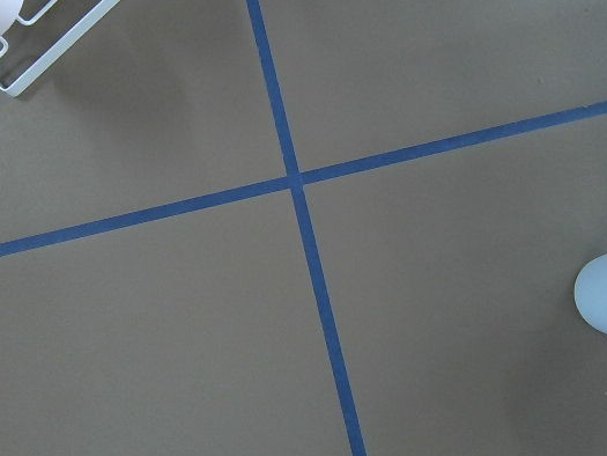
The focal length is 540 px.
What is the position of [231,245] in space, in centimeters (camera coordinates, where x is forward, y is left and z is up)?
(41.1, 5.5, -1.4)

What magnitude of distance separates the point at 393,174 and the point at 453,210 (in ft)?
0.17

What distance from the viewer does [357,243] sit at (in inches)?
16.09

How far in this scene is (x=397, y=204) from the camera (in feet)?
1.35

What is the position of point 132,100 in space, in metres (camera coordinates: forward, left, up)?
(0.426, 0.136, 0.101)

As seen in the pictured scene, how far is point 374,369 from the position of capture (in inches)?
15.71

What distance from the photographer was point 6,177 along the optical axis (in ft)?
1.39

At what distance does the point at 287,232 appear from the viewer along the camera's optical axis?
41.1 centimetres

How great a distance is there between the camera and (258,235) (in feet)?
1.35

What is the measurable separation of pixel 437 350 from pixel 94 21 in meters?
0.37

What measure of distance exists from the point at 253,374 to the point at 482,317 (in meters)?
0.17

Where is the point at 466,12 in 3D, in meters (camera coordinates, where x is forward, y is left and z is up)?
(0.425, -0.130, 0.172)

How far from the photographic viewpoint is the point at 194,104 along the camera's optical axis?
1.390ft

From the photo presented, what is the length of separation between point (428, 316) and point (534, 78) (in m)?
0.20

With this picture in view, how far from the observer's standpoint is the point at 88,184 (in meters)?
0.42

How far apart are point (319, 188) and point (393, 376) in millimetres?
151

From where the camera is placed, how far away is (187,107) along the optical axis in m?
0.42

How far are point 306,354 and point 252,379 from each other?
44 mm
